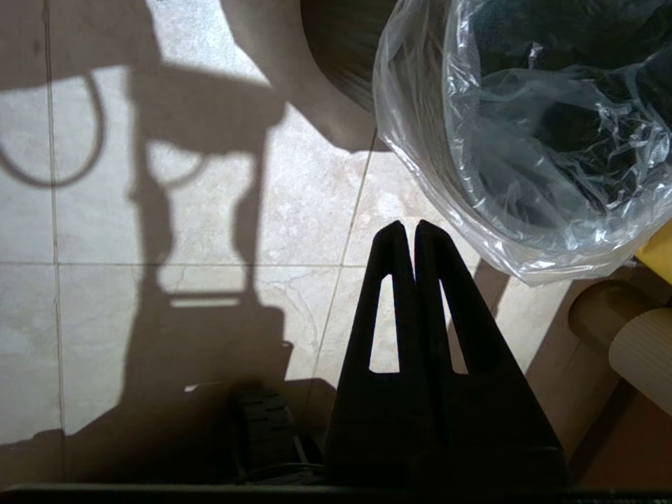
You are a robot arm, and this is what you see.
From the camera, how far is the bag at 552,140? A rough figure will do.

Measured from the camera, the bag at 552,140 is 33 cm away.

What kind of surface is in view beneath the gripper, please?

A pale tiled floor.

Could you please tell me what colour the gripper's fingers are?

The gripper's fingers are black.

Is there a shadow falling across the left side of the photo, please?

Yes, there is.

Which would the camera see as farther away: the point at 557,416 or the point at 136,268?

Of the point at 557,416 and the point at 136,268, the more distant from the viewpoint is the point at 557,416.

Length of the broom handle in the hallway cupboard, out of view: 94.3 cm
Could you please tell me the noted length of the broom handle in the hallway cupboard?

The broom handle's noted length is 94.3 cm.

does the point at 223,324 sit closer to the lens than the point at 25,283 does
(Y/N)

N

